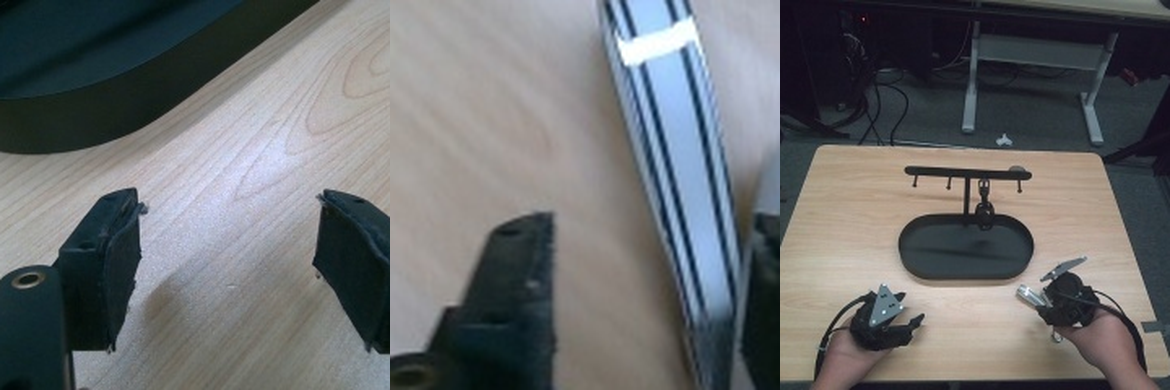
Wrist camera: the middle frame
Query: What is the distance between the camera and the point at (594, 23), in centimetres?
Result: 16.0 cm
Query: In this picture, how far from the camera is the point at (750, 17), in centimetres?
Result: 16.1 cm
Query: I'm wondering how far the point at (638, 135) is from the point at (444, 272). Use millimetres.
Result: 52 mm
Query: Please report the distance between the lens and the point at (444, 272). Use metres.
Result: 0.150 m
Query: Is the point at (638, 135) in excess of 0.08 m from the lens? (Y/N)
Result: Y
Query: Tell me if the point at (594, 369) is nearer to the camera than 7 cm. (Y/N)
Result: N
